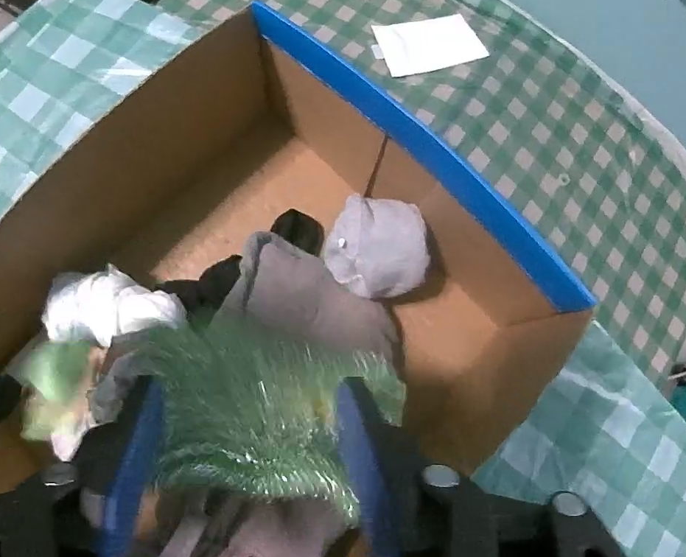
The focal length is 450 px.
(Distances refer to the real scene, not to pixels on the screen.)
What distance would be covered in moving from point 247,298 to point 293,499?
4.03 inches

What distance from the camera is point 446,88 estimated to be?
699mm

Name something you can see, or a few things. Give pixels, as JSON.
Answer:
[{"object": "glittery green cloth", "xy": [260, 425]}]

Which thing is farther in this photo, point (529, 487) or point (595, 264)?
point (595, 264)

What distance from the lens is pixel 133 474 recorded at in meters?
0.083

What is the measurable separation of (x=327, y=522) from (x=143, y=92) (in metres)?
0.208

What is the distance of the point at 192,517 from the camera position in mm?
137

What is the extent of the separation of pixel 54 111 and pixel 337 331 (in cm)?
28.4

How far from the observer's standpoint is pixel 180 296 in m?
0.247

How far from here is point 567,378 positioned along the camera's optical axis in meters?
0.291

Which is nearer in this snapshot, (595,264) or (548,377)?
(548,377)

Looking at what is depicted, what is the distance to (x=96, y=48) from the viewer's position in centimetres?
30.8

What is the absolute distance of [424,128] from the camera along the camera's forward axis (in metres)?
0.191

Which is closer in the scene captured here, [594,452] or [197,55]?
[197,55]

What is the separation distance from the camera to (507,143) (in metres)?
0.694

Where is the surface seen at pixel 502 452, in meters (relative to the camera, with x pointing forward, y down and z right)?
(0.278, 0.114, 0.111)

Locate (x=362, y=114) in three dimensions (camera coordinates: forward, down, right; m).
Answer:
(0.218, -0.081, 0.012)

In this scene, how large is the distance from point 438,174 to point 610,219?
655mm
